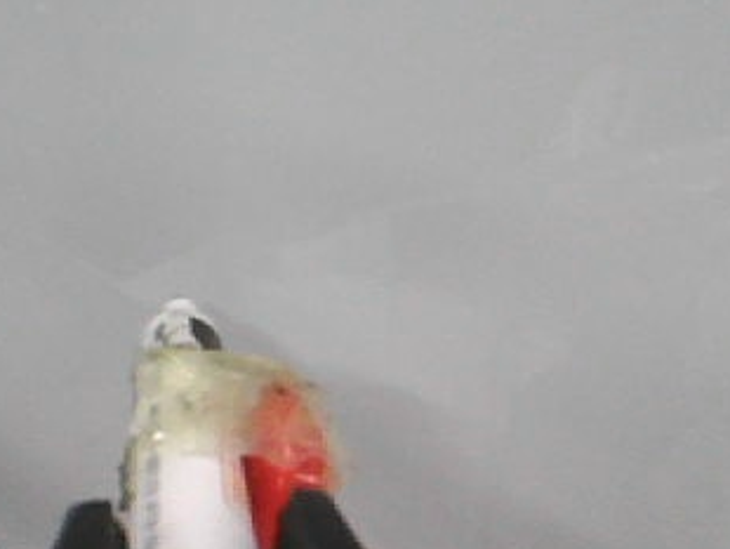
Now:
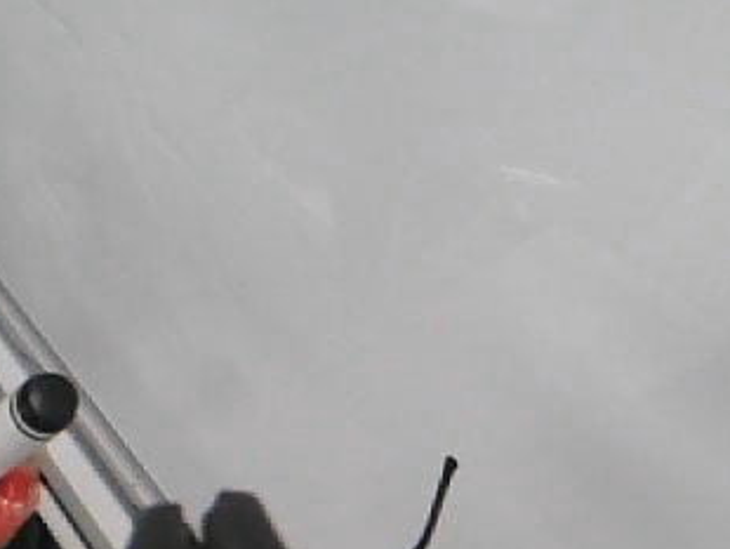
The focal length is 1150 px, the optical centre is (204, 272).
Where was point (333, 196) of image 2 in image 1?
[55, 34]
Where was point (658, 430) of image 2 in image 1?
[446, 105]
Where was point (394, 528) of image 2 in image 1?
hidden
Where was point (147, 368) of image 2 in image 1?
out of view
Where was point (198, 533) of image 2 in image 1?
on the gripper
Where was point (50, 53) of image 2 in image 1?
out of view
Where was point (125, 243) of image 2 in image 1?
out of view
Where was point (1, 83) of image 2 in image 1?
out of view
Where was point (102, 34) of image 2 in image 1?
out of view
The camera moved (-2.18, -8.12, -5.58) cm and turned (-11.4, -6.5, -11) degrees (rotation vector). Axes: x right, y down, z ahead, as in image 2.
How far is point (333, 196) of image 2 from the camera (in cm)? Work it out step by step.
Match in image 1: (55, 34)
Lens distortion: small
Without the rotation = (55, 34) rotated by (11.4, 6.5, 11) degrees = (254, -228)
Shift in y = -228 - 196 = -424 px
Pixels from centre = -228 - 272 = -500 px
Depth = (focal length · move down - pixels from centre · move ahead) / shift = (1150 · (-8.12) - (-500) · (-5.58)) / (-424) = (-9338 - 2790) / (-424) = -12128 / (-424) = 28.6 cm
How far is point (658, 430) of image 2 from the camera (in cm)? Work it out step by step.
Match in image 1: (446, 105)
Lens distortion: small
Without the rotation = (446, 105) rotated by (11.4, 6.5, 11) degrees = (654, -80)
Shift in y = -80 - 430 = -510 px
Pixels from centre = -80 - 272 = -352 px
Depth = (focal length · move down - pixels from centre · move ahead) / shift = (1150 · (-8.12) - (-352) · (-5.58)) / (-510) = (-9338 - 1964.16) / (-510) = -11302.16 / (-510) = 22.2 cm
